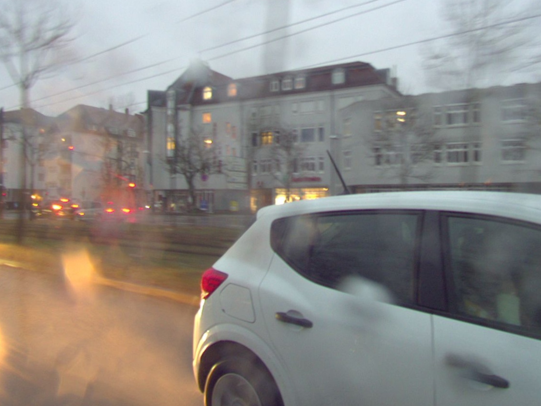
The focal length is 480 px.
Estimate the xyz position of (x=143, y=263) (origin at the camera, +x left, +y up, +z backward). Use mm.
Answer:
(2644, -1220, -10121)

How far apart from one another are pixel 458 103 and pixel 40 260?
3877 centimetres

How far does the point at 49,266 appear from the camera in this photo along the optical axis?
9920 millimetres

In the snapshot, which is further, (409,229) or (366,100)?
(366,100)

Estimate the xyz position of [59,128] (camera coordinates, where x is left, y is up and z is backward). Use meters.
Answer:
(14.72, 5.07, -33.86)

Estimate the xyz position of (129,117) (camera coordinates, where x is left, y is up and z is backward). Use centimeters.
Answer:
(793, 471, -2721)

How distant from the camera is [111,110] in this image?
90.6ft

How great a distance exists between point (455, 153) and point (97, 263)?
37739mm

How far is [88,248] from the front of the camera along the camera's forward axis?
1360 cm

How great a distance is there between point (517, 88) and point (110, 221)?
109ft

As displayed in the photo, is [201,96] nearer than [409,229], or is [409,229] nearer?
[409,229]

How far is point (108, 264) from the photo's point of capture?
31.4 ft

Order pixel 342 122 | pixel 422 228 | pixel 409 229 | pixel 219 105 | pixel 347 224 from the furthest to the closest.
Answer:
pixel 219 105
pixel 342 122
pixel 347 224
pixel 409 229
pixel 422 228

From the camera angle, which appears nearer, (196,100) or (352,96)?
(352,96)

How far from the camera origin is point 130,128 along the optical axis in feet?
89.4

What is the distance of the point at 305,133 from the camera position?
55092 millimetres

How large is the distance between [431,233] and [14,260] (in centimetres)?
1125

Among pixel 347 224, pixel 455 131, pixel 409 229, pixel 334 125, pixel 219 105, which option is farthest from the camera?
pixel 219 105

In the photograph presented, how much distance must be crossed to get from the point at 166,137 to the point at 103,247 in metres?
50.8

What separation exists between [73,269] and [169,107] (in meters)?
56.4

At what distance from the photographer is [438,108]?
42.3 metres

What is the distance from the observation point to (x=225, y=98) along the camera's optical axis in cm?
6160

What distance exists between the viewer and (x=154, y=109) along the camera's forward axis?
63713mm
